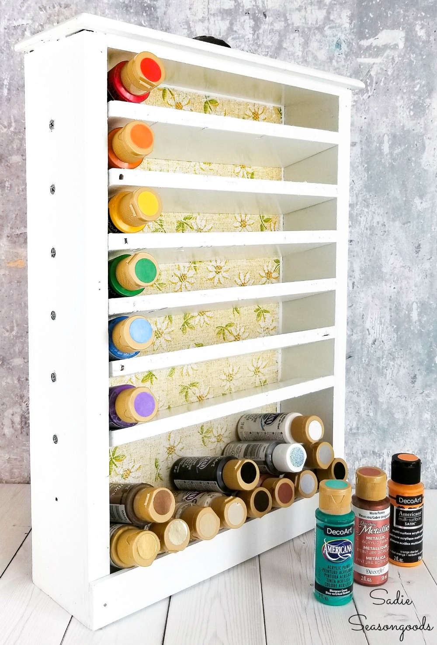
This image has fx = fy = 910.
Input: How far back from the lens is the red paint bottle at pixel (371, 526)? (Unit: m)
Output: About 0.822 m.
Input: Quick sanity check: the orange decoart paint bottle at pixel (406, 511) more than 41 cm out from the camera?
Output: yes
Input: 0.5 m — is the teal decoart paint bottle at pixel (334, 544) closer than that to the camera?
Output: no
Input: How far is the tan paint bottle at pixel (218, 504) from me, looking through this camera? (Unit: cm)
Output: The depth is 83.3 cm.
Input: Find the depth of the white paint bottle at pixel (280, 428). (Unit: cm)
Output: Its depth is about 92.8 cm.
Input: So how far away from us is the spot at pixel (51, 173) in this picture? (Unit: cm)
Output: It's 76.8 cm away.
